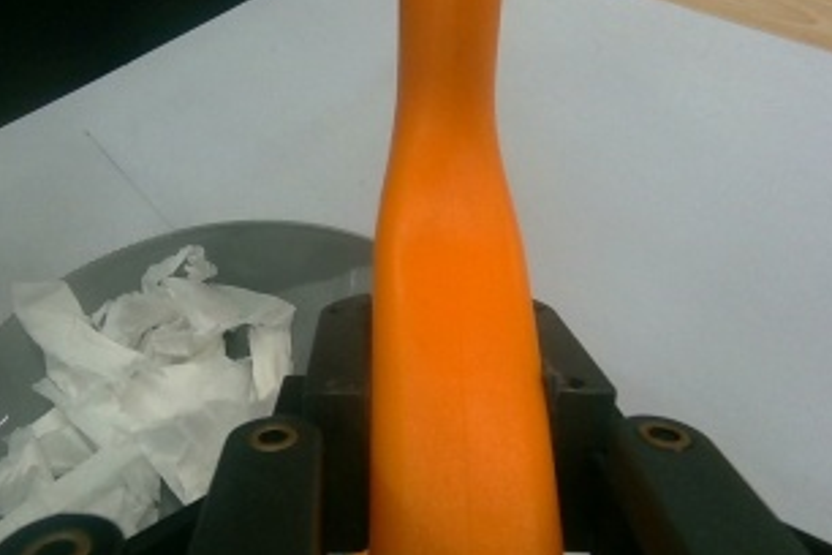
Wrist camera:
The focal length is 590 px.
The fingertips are 9 centimetres off the table.
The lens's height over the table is 19 centimetres.
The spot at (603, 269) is 0 centimetres above the table.
